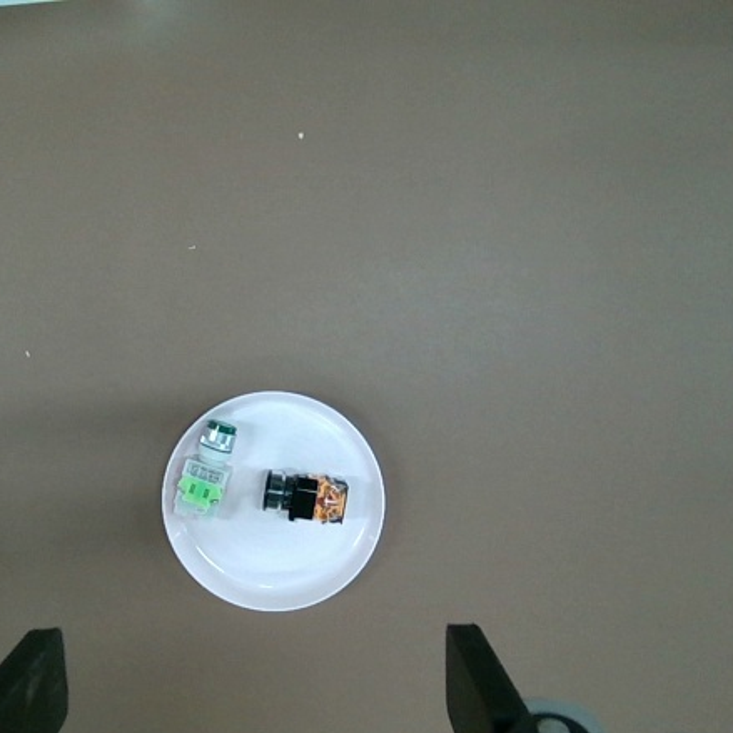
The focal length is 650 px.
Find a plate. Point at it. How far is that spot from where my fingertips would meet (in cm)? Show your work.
Where the fingertips would meet: at (255, 638), depth ≈ 16.4 cm
Plate: at (262, 560), depth ≈ 55.1 cm
Forward = object depth − fingertip depth = 55.1 − 16.4 = 38.7 cm
Right of the fingertips ≈ -1.9 cm
Down from the fingertips ≈ 7.4 cm
Total distance = √(forward² + right² + down²) = √(38.7² + (-1.9)² + 7.4²) = 39.4 cm
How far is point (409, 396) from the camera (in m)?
0.539
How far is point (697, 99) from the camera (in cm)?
51.6
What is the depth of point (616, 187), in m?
0.523
